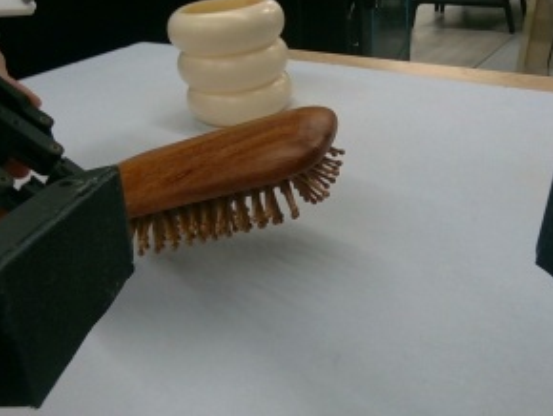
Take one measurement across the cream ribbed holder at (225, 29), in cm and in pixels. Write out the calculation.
Actual size: about 9.7 cm
Edge pixels: (178, 67), (286, 52)
Size in the image = sqrt((286 - 178)^2 + (67 - 52)^2) = 109 px
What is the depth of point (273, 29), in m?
0.35
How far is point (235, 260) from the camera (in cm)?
23.2
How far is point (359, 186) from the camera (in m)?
0.28
